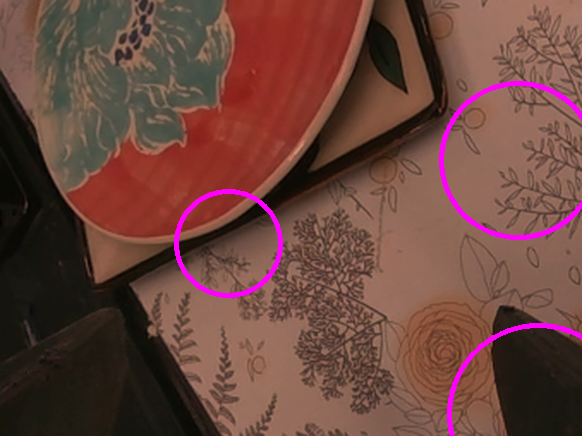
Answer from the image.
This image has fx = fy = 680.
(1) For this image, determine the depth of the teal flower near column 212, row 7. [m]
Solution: 0.319
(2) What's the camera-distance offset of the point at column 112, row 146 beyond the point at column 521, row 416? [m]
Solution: 0.218
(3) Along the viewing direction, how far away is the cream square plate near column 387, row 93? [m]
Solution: 0.261
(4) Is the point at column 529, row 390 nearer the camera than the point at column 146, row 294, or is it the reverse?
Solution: point at column 529, row 390
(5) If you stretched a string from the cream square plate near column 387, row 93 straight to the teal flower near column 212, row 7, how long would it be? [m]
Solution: 0.106
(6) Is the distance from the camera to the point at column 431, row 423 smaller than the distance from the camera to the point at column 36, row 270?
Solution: yes
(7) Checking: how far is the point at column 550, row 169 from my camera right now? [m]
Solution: 0.232
